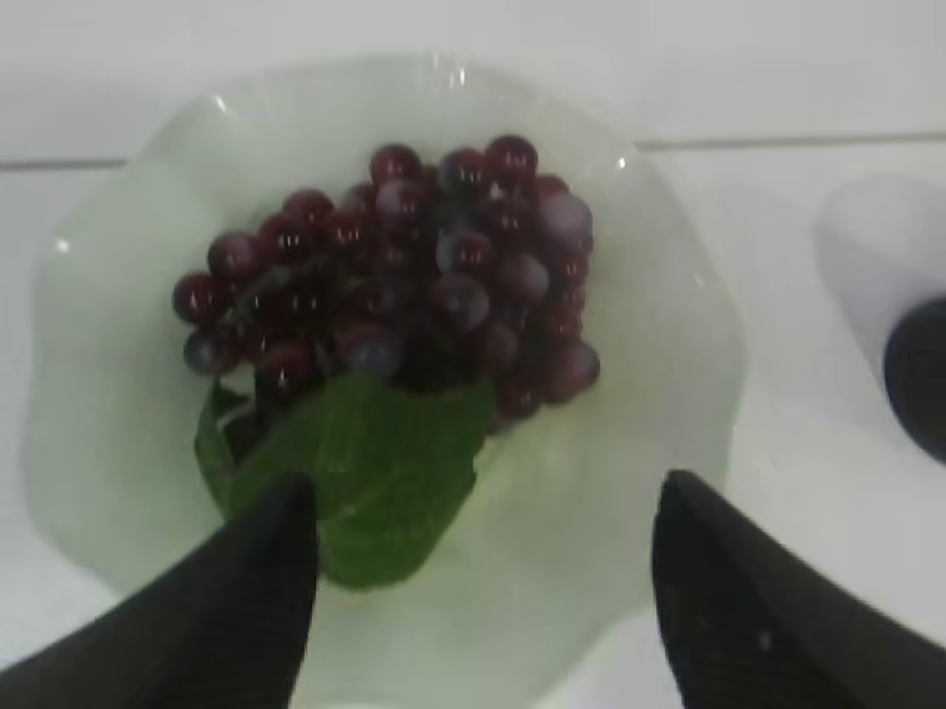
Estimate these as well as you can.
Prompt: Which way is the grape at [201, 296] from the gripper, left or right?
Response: left

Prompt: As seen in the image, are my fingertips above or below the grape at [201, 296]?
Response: below

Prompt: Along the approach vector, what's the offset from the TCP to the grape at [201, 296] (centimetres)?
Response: 13.0 cm

